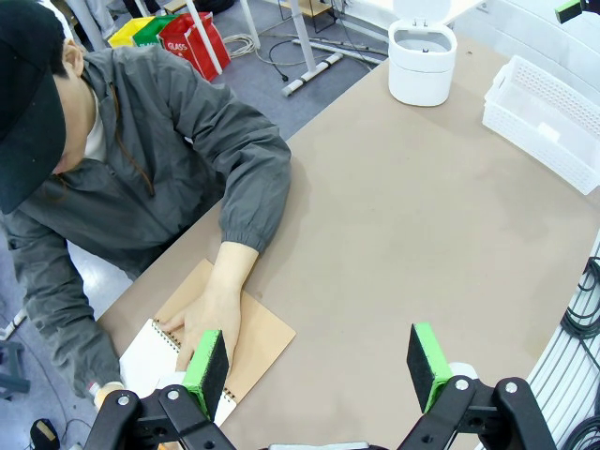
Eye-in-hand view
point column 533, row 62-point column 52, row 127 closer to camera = point column 52, row 127
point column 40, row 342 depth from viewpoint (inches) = 58.7
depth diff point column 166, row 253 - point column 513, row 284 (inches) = 5.1
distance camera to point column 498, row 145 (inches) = 22.3
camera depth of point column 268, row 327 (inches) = 19.6
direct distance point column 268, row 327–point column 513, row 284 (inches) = 15.4
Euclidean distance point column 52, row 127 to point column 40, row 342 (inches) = 76.1
